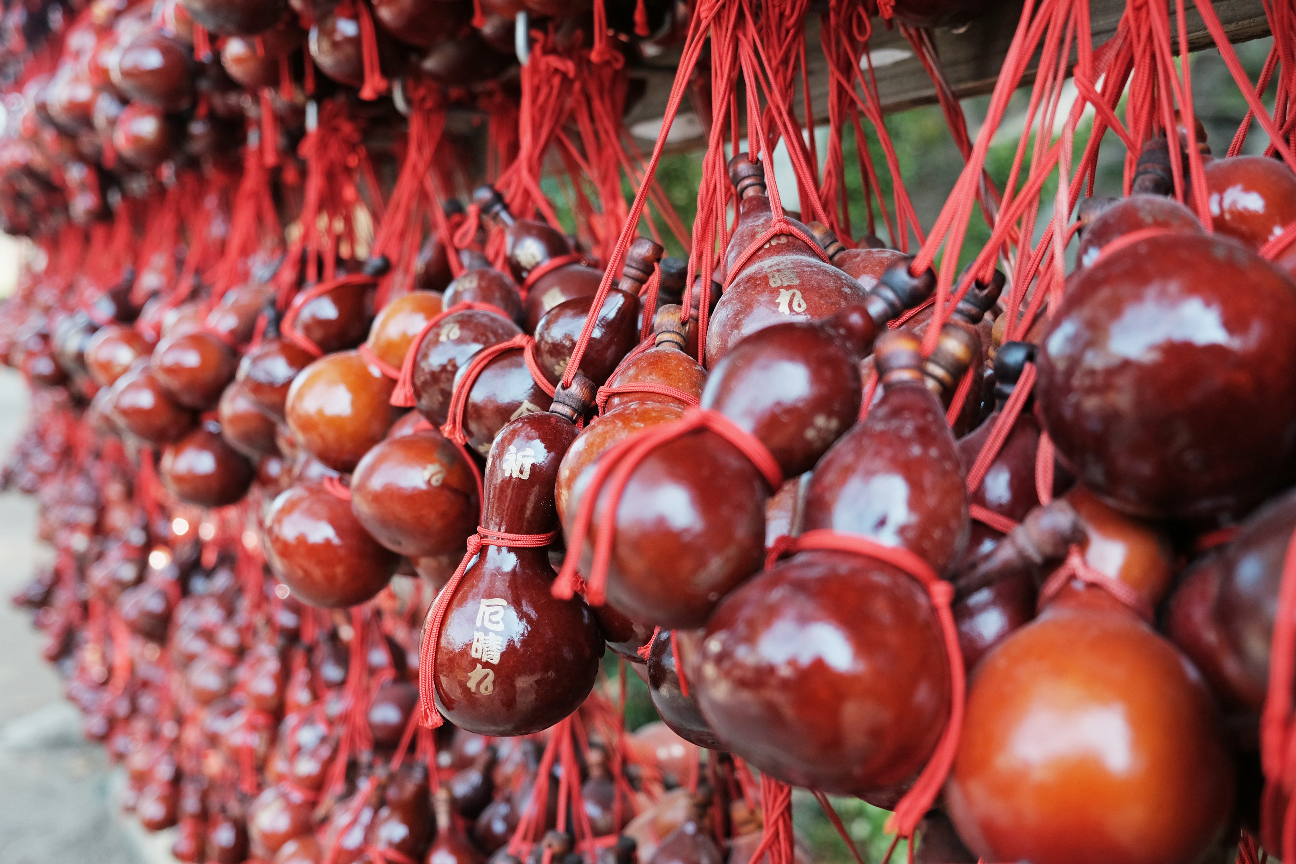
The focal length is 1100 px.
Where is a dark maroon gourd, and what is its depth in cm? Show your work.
Position in the image: (849, 610)
Edge pixels: (794, 781), (915, 338)
Span in pixels = sqrt((915 - 794)^2 + (781 - 338)^2) = 459 px
Physical span: about 10.0 cm
Depth = focal length * physical span / span in pixels = 1100 * 10.0 / 459 = 24.0 cm
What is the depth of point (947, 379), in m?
0.275
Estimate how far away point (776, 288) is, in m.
0.324
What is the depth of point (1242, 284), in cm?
23.3
